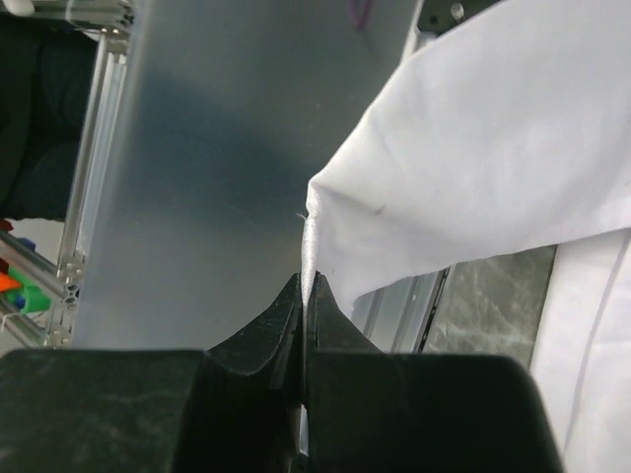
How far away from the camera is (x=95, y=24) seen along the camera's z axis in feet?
1.828

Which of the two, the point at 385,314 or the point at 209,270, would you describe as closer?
the point at 385,314

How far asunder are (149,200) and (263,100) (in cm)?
21.7

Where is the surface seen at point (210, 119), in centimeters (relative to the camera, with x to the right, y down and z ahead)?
(-13.4, -13.6, 45.9)

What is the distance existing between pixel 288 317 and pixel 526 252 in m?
0.256

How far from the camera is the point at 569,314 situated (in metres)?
0.280

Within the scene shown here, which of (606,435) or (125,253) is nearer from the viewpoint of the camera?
(606,435)

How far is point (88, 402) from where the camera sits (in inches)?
1.23

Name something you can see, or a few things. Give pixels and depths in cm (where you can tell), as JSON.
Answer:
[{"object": "white shirt", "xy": [473, 168]}, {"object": "metal rail", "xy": [400, 304], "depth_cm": 34.3}]

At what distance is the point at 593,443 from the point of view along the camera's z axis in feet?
0.891

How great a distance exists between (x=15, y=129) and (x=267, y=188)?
56.8cm

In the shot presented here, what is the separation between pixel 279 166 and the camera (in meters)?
0.407

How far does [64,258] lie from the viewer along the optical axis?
0.618 metres

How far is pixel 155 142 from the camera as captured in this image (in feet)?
1.677

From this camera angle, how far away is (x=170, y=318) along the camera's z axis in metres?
0.490

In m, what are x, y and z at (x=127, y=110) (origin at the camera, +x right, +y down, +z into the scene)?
(-0.277, -0.175, 0.544)

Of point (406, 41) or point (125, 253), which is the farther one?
point (125, 253)

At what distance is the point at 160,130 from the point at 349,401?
0.544m
